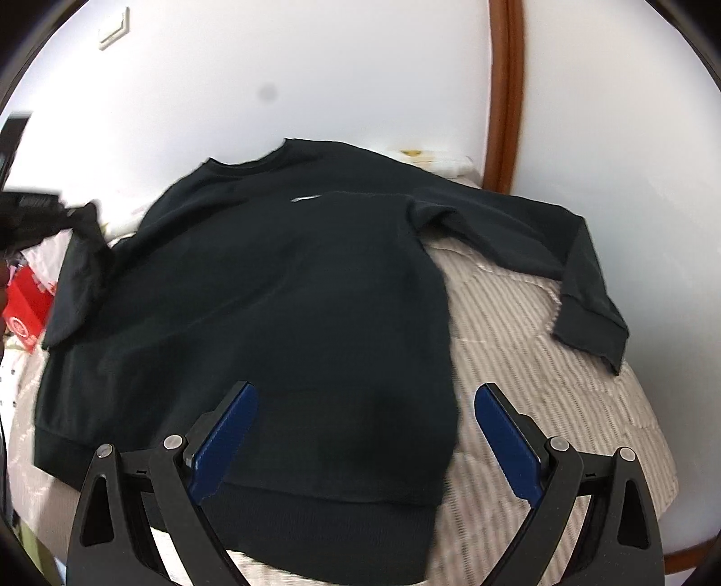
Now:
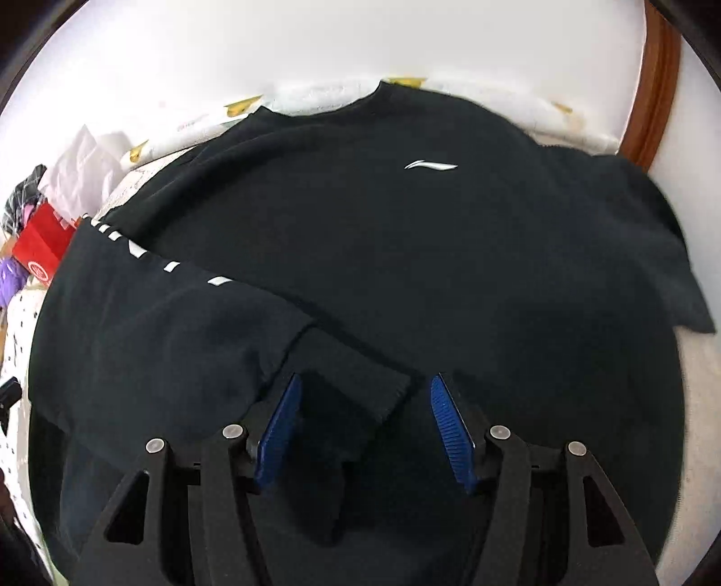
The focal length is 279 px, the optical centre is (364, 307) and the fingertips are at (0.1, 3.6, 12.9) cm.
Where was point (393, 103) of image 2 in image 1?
[293, 154]
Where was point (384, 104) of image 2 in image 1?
[287, 155]
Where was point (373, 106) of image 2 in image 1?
[278, 158]
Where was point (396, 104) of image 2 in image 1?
[296, 154]
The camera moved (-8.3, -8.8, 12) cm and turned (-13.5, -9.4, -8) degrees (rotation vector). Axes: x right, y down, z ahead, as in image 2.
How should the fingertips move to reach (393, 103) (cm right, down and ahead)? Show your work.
Match in image 1: (293, 154)
Lens distortion: too large to triangulate
Depth by eye ≈ 23.0 cm
Right of the camera ≈ 3.0 cm
Down from the camera ≈ -21.0 cm
Offset = (right, down, depth) - fingertips = (3.0, -21.0, 23.0) - (0.1, 3.6, 12.9) = (2.9, -24.6, 10.1) cm
Between the fingers? no
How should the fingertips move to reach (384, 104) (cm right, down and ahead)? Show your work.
Match in image 1: (287, 155)
Lens distortion: too large to triangulate
Depth by eye ≈ 23.1 cm
Right of the camera ≈ 2.0 cm
Down from the camera ≈ -20.9 cm
Offset = (right, down, depth) - fingertips = (2.0, -20.9, 23.1) - (0.1, 3.6, 12.9) = (1.9, -24.5, 10.2) cm
Between the fingers? no
